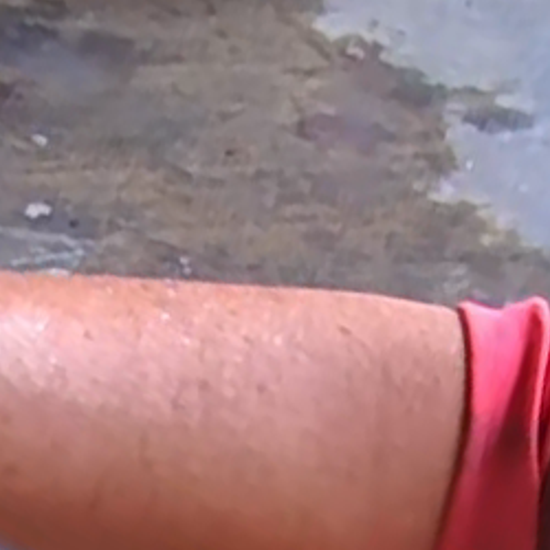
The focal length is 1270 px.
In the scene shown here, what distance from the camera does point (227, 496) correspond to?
0.286 metres

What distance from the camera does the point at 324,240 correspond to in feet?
4.159

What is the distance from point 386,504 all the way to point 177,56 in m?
1.207

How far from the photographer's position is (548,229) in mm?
1305

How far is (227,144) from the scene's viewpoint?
53.16 inches

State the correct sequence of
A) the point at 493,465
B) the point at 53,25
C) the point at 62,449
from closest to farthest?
1. the point at 62,449
2. the point at 493,465
3. the point at 53,25

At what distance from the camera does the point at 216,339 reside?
0.969ft

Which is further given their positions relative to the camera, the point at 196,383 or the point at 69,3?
the point at 69,3

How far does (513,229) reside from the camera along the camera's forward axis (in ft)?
4.241

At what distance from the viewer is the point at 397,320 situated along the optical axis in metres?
0.315

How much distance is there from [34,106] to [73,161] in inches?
3.89

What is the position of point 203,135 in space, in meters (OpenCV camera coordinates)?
(-0.077, -0.151, 1.363)

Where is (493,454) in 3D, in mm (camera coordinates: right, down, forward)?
(52, 43, 305)

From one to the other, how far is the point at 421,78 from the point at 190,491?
1219 mm

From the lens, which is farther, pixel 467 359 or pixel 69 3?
pixel 69 3

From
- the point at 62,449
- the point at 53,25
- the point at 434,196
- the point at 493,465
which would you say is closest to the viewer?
the point at 62,449

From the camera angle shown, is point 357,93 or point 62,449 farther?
point 357,93

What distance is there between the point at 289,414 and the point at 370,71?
119.0 cm

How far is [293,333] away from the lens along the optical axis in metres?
0.305

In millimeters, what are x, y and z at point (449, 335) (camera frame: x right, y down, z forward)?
(43, 15, 315)

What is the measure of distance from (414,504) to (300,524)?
0.030 metres

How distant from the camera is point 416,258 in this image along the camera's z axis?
4.099ft

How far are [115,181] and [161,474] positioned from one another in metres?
1.039
